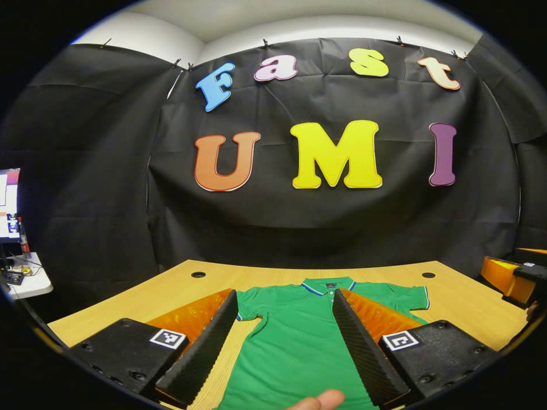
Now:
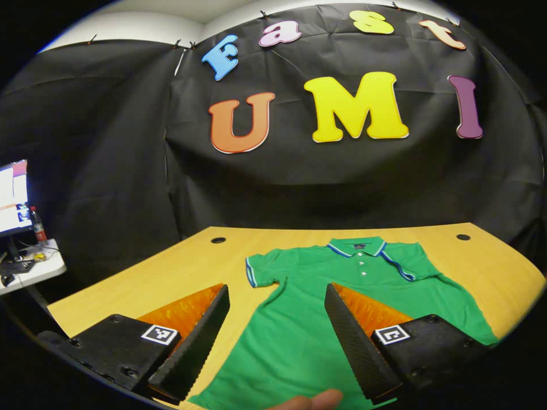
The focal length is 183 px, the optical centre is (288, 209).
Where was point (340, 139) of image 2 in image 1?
[318, 186]
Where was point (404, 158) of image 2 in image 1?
[376, 206]
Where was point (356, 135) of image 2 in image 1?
[333, 183]
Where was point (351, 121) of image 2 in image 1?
[330, 170]
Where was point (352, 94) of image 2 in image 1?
[335, 142]
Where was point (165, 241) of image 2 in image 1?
[142, 268]
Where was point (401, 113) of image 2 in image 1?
[377, 164]
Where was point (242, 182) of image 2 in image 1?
[221, 220]
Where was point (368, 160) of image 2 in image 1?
[343, 207]
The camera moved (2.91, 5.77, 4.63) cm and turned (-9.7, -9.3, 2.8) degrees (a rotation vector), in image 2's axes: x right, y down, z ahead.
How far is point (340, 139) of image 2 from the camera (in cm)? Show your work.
In image 1: (318, 186)
Lens distortion: too large to triangulate
Estimated depth ≈ 54.9 cm
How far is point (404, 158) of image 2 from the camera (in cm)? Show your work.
In image 1: (376, 206)
Lens distortion: too large to triangulate
Estimated depth ≈ 48.4 cm
